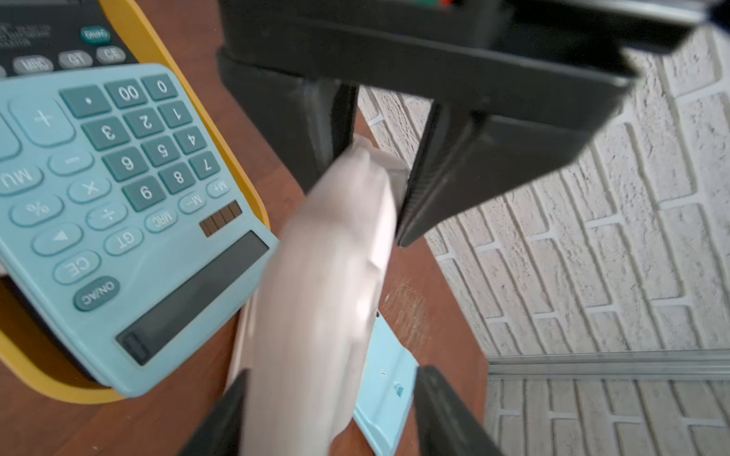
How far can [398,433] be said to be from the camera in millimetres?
414

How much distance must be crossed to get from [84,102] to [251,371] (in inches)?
6.42

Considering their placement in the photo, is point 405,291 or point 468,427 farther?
point 405,291

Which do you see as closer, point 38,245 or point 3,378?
point 38,245

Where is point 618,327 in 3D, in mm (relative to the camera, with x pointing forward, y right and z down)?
(673, 495, 179)

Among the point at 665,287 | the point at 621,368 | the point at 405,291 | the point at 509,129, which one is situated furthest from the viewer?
the point at 621,368

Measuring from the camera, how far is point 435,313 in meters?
0.626

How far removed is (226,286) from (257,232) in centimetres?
4.2

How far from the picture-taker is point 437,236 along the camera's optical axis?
730mm

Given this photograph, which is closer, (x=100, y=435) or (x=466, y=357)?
(x=100, y=435)

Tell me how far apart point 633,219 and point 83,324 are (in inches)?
28.76

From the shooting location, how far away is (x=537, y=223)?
0.632 metres

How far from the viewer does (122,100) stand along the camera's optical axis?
16.0 centimetres

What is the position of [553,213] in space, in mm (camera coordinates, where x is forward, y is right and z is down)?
(612, 347, -28)

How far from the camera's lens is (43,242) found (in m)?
0.123

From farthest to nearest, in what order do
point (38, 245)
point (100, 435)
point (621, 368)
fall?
point (621, 368), point (100, 435), point (38, 245)

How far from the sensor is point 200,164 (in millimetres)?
192

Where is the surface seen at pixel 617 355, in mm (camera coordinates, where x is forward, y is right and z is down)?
(692, 506, 237)

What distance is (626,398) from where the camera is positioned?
632mm

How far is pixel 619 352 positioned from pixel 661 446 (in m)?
0.162

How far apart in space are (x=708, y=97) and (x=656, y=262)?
0.857 ft

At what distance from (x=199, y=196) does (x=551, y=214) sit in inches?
24.42

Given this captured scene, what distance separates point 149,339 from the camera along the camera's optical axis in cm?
14.8
